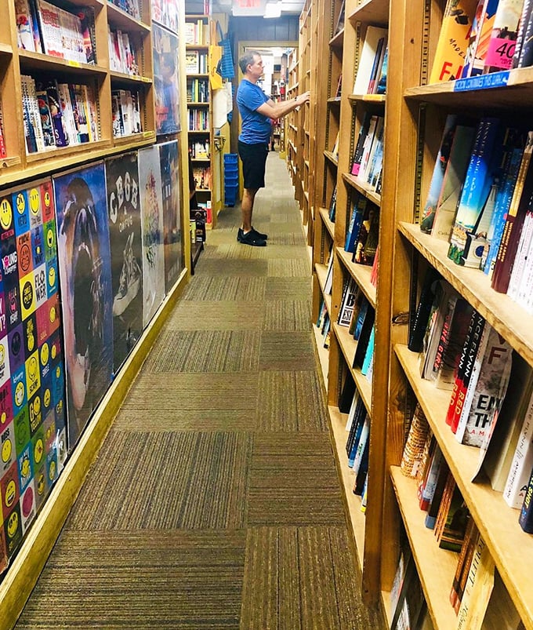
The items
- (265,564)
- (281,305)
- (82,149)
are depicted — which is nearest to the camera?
(265,564)

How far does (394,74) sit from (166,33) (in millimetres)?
2747

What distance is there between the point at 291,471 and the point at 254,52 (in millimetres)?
4593

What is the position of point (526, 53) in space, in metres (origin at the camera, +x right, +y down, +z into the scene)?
(0.34, -0.34, 0.84)

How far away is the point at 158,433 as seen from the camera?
2600 millimetres

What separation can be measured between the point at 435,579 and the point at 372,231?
125cm

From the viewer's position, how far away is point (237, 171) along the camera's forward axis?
28.4 feet

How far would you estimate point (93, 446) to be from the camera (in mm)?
2398

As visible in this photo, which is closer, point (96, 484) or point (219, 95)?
point (96, 484)

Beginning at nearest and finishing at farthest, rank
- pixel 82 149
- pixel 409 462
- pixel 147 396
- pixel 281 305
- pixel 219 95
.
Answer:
pixel 409 462, pixel 82 149, pixel 147 396, pixel 281 305, pixel 219 95

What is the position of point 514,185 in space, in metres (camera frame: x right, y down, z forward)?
(0.38, -0.20, 0.97)

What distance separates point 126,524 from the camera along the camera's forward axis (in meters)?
2.03

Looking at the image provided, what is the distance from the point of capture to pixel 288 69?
12172mm

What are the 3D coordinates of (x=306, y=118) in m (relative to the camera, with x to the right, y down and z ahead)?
(0.40, -1.94, 6.29)

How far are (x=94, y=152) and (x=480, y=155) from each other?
5.27 feet

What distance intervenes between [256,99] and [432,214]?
474 centimetres

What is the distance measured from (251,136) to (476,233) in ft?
16.6

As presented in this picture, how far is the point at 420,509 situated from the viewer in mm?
1365

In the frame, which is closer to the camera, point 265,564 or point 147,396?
point 265,564

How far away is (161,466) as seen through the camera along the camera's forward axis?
7.77ft

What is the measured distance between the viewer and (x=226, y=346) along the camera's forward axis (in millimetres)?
3551

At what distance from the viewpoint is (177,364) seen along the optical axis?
3.30 meters

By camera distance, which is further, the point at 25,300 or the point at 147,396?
the point at 147,396
